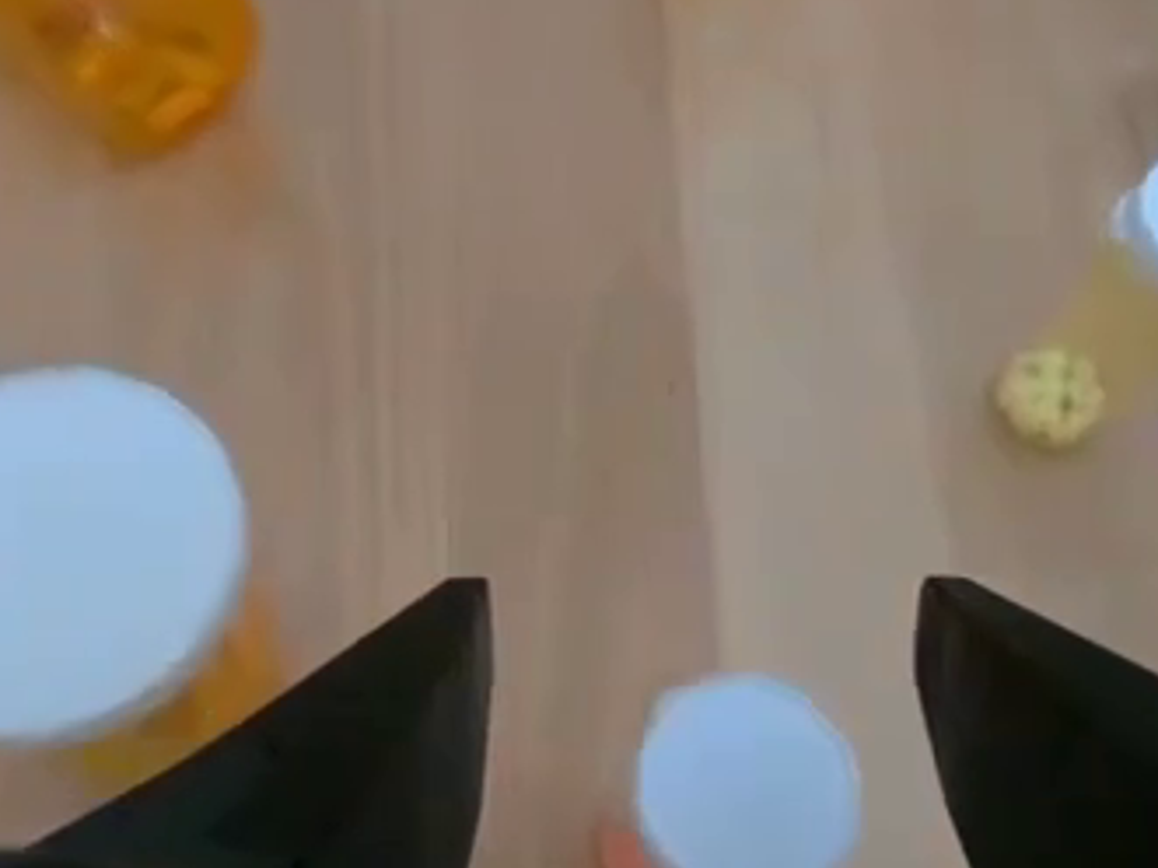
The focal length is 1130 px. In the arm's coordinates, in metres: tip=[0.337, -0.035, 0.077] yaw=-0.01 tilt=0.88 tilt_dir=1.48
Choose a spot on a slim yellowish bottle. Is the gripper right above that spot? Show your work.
Slim yellowish bottle: pixel (1156, 288)
Spot straight below the gripper: (660, 696)
Error right in the image ≈ 0.082 m
Error up in the image ≈ 0.069 m
Image right, in the arm's axes = (cos(yaw), sin(yaw)) = (cos(-0.01), sin(-0.01)) = (1.000, -0.010)
Image up, in the arm's axes = (-sin(yaw), cos(yaw)) = (0.010, 1.000)
Move = error right × image right + error up × image up = 0.082 × (1.000, -0.010) + 0.069 × (0.010, 1.000) = (0.083, 0.068) m
Target = tip + move = (0.337, -0.035) + (0.083, 0.068) = (0.420, 0.033) m
Length of the move = √(0.083² + 0.068²) = 0.107 m
Lined up (within 0.02 m)? 0.107 ≥ 0.02, so no
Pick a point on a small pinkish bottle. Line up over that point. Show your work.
Small pinkish bottle: pixel (736, 792)
Spot straight below the gripper: (660, 696)
Error right in the image ≈ 0.008 m
Error up in the image ≈ -0.011 m
Image right, in the arm's axes = (cos(yaw), sin(yaw)) = (cos(-0.01), sin(-0.01)) = (1.000, -0.010)
Image up, in the arm's axes = (-sin(yaw), cos(yaw)) = (0.010, 1.000)
Move = error right × image right + error up × image up = 0.008 × (1.000, -0.010) + (-0.011) × (0.010, 1.000) = (0.008, -0.011) m
Target = tip + move = (0.337, -0.035) + (0.008, -0.011) = (0.345, -0.046) m
Length of the move = √(0.008² + (-0.011)²) = 0.014 m
Lined up already (within 0.02 m)? 0.014 < 0.02, so yes
